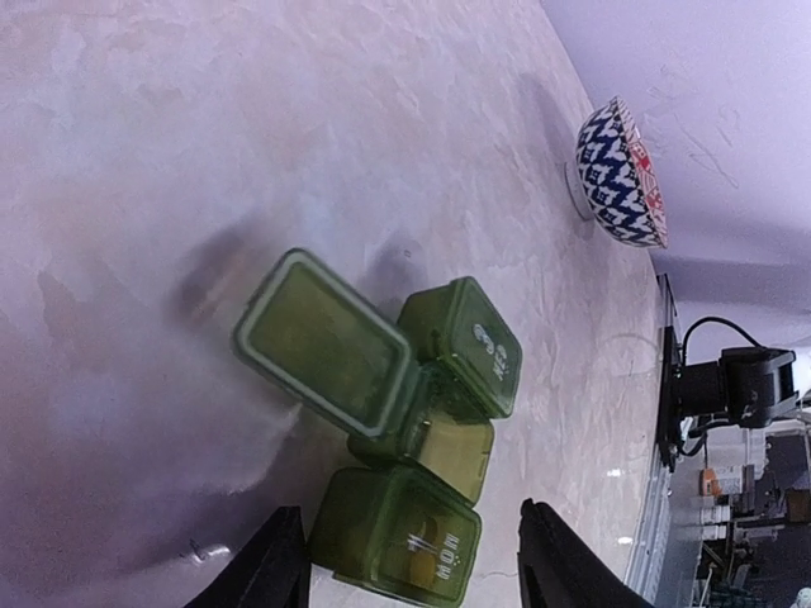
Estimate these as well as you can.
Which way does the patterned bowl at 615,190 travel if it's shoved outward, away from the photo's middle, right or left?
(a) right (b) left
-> (a) right
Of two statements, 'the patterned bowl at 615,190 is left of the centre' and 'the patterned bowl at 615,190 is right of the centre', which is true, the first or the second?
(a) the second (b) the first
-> (a) the second
